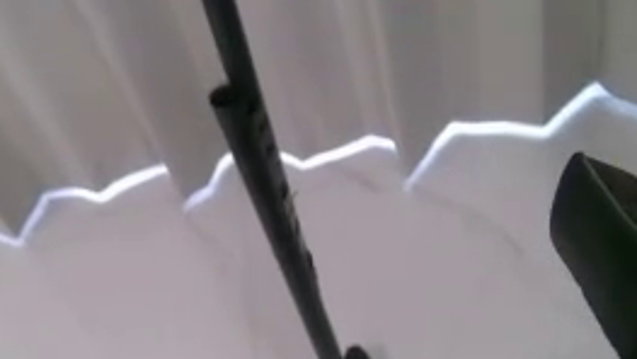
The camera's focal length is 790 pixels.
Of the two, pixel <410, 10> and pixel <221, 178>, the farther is pixel <221, 178>.
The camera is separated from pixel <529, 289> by 4.1 feet.
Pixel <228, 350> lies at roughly 4.1 feet from the camera.
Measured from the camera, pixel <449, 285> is 4.2 feet away.
